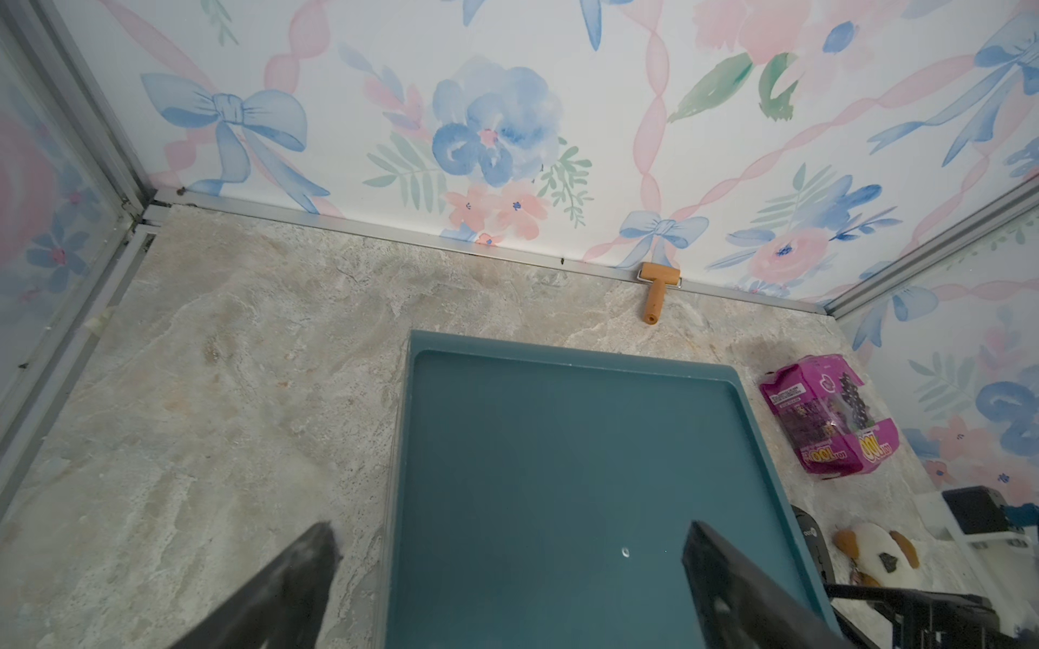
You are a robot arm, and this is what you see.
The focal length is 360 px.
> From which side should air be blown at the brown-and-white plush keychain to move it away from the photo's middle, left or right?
Left
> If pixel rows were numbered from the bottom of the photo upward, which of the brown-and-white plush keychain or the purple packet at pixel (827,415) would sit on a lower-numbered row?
The brown-and-white plush keychain
